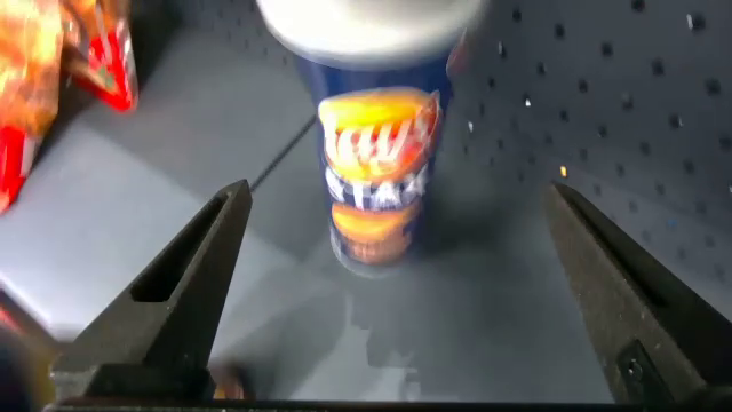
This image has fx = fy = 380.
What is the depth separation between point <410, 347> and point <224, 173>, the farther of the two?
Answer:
around 76 mm
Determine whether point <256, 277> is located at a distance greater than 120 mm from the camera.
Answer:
yes
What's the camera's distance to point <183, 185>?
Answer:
around 328 mm
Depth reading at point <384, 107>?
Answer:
around 121 mm
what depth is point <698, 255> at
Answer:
around 270 mm
